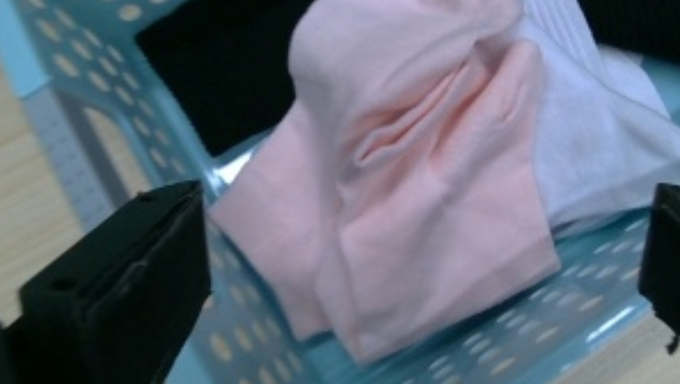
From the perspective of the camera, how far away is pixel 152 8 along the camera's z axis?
228 mm

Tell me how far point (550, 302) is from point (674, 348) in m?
0.074

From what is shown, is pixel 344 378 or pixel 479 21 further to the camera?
pixel 344 378

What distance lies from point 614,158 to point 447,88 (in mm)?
69

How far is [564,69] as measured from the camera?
0.592 ft

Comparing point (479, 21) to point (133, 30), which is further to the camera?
point (133, 30)

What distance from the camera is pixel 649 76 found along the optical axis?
0.208 meters

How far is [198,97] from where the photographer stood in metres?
0.226

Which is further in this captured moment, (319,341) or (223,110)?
(223,110)

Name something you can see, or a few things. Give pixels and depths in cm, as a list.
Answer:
- black cloth (225, 42): 23.1 cm
- pink cloth (410, 145): 17.3 cm
- white cloth (591, 120): 17.8 cm

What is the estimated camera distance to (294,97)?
0.223m

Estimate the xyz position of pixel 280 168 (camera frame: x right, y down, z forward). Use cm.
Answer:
(-2.4, -1.0, 20.6)

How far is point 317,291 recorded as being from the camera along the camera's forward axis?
193 mm

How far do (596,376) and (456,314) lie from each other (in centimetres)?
6.9

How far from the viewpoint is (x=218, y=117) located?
22.4 centimetres

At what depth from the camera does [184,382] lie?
132 millimetres

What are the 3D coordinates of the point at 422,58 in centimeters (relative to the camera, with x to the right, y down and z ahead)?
(2.9, -4.6, 16.9)

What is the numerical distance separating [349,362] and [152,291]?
140 millimetres
